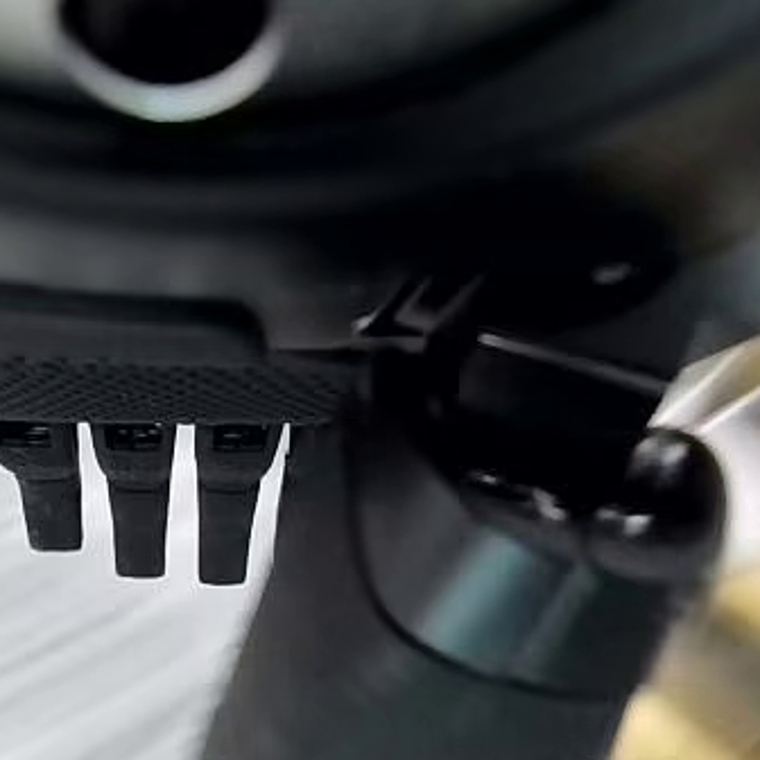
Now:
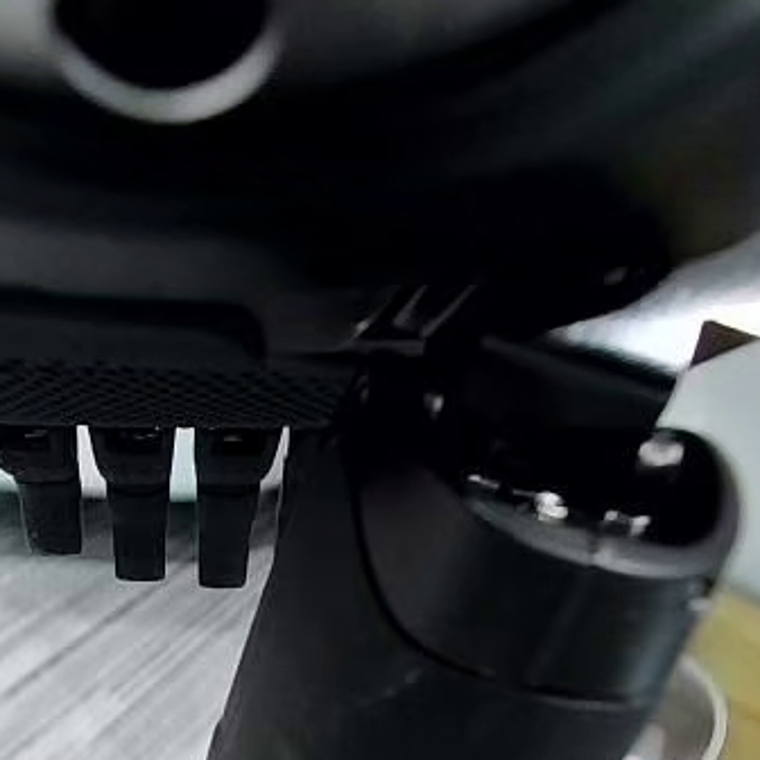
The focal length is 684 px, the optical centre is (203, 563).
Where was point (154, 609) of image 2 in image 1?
hidden
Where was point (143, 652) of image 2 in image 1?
hidden
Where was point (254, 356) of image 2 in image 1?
on the gripper
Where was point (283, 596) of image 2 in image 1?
on the gripper
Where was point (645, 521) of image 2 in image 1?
on the gripper
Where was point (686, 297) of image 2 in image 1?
moved
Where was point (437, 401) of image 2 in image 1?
on the gripper
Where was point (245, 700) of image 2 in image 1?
on the gripper
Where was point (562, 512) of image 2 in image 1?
on the gripper
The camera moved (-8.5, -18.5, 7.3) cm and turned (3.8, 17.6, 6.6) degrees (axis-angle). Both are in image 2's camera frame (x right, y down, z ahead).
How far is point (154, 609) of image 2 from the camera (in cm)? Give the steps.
Same point in image 1: hidden, so can't triangulate
Estimated depth ≈ 93.3 cm
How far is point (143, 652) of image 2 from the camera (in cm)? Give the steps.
Same point in image 1: hidden, so can't triangulate
Estimated depth ≈ 87.6 cm
